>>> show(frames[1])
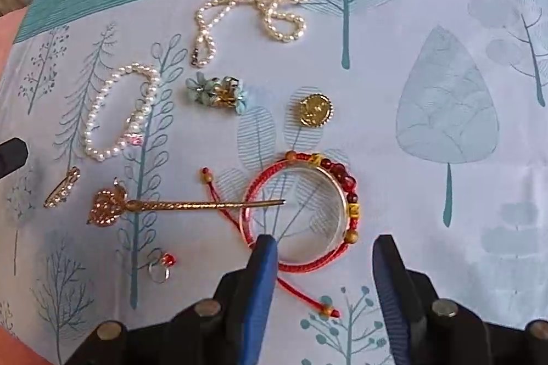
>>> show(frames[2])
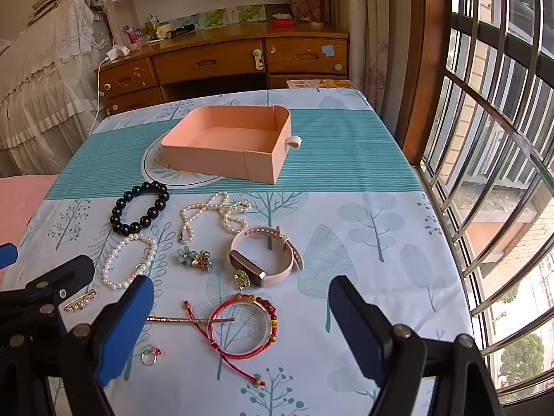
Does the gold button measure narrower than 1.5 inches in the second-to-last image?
Yep
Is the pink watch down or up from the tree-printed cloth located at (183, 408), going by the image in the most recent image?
up
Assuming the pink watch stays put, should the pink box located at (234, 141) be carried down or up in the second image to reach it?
down
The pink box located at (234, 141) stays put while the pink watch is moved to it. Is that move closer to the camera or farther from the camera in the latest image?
farther
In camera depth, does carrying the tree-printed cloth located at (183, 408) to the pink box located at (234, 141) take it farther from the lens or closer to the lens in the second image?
farther
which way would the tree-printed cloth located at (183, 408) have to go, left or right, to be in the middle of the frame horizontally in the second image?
right
